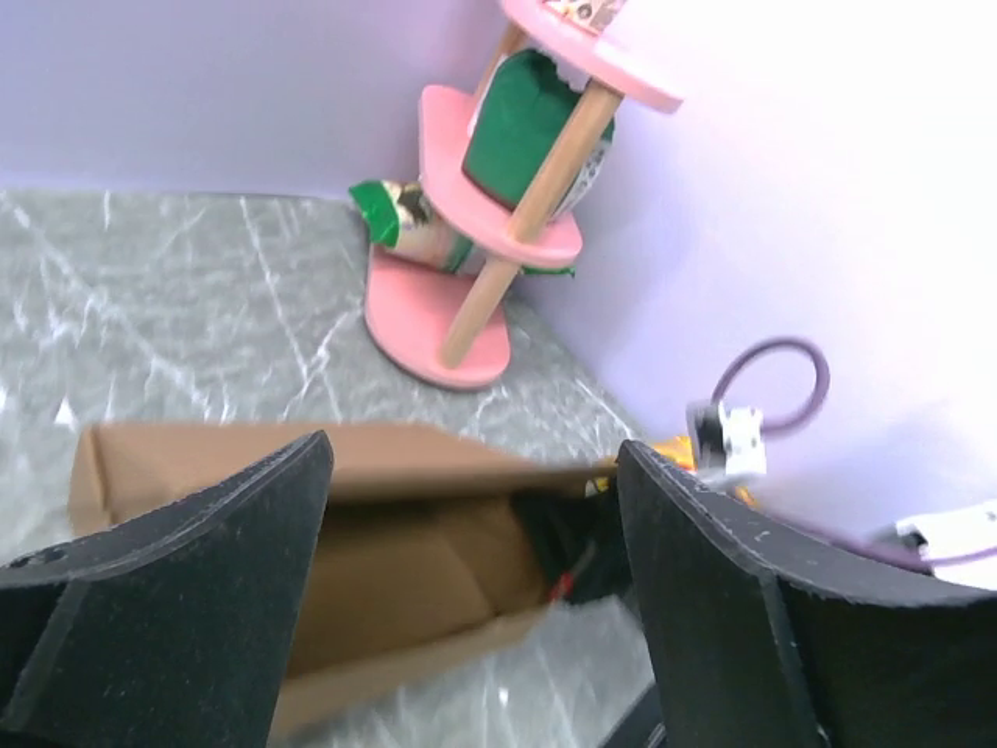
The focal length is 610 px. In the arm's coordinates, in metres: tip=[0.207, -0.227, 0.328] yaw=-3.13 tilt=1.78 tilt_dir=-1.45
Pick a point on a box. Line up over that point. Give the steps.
Box: at (427, 580)
Where the gripper would land: below the image
Offset right in the image ~ 0.097 m
Offset up in the image ~ 0.171 m
Image right, in the arm's axes = (cos(yaw), sin(yaw)) = (cos(-3.13), sin(-3.13)) = (-1.000, -0.012)
Image up, in the arm's axes = (-sin(yaw), cos(yaw)) = (0.012, -1.000)
Move = offset right * image right + offset up * image up = 0.097 * (-1.000, -0.012) + 0.171 * (0.012, -1.000) = (-0.095, -0.172) m
Goal = tip + move = (0.207, -0.227) + (-0.095, -0.172) = (0.112, -0.399) m
Length of the move = sqrt((-0.095)**2 + (-0.172)**2) = 0.196 m
Already lined up (within 0.02 m)? 0.196 >= 0.02, so no
